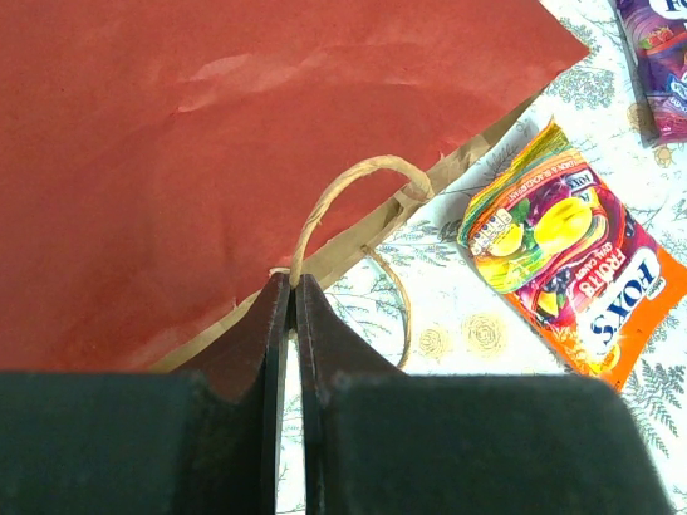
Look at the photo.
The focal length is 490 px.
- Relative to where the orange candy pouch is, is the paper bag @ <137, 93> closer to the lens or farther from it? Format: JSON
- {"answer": "closer"}
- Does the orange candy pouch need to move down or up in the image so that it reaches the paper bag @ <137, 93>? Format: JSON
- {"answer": "up"}
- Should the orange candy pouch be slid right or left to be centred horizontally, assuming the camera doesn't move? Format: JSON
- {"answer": "left"}
